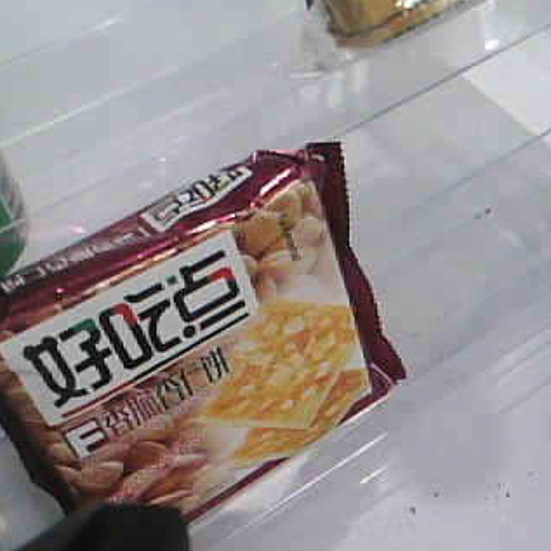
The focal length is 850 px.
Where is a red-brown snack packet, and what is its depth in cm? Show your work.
Pixel: (157, 362)
Opposite edges: (13, 442), (359, 265)
Span in the image = √((359 − 13)² + (442 − 265)²) = 389 px
Real span ≈ 13.6 cm
Distance from the camera = focal length × real span / span in the image = 850 × 13.6 / 389 = 29.7 cm
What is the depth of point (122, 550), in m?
0.102
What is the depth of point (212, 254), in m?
0.279
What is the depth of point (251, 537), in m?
0.352
